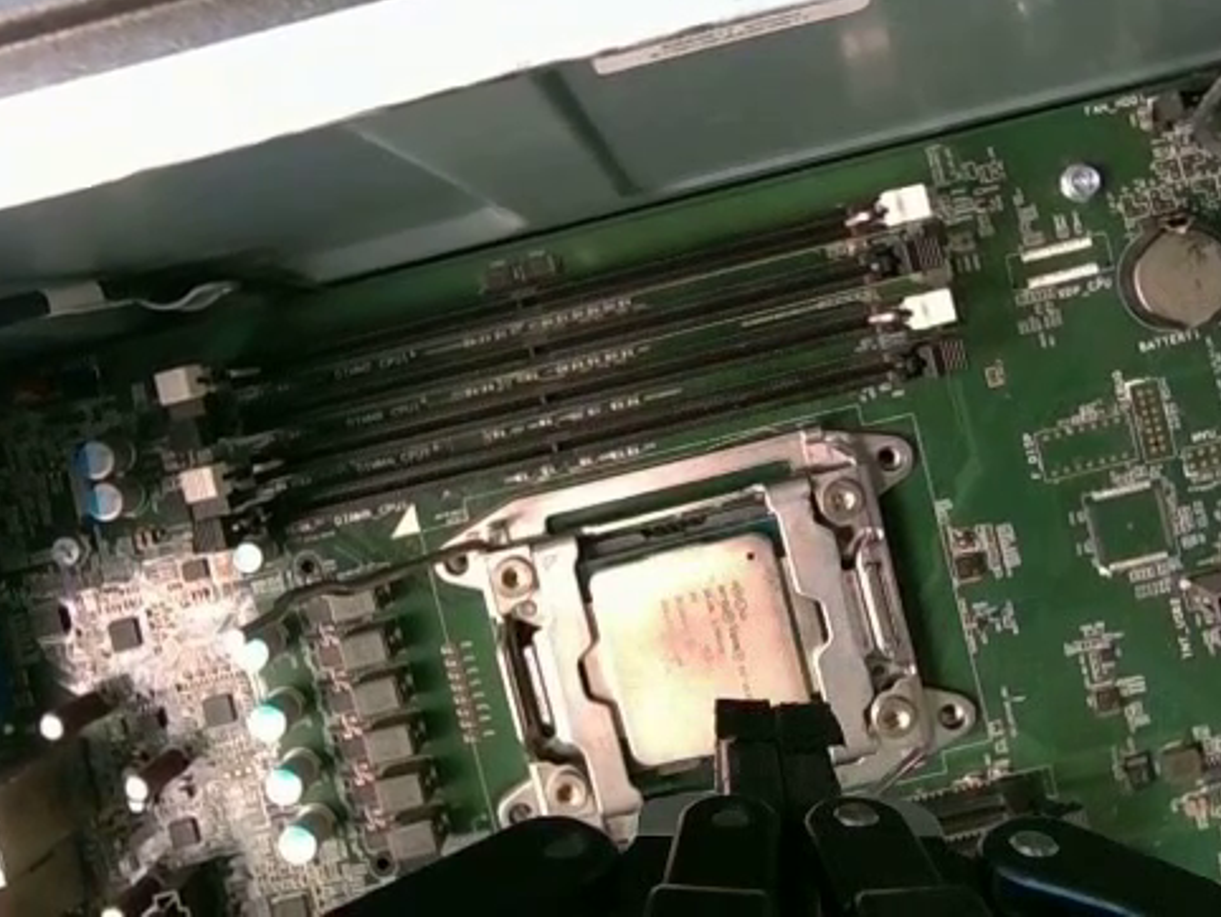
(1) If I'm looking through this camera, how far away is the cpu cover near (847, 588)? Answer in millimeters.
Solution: 203
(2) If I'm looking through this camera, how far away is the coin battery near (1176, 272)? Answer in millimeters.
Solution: 202
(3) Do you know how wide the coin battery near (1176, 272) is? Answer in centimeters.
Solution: 2.2
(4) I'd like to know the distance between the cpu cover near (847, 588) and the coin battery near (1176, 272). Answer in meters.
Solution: 0.093
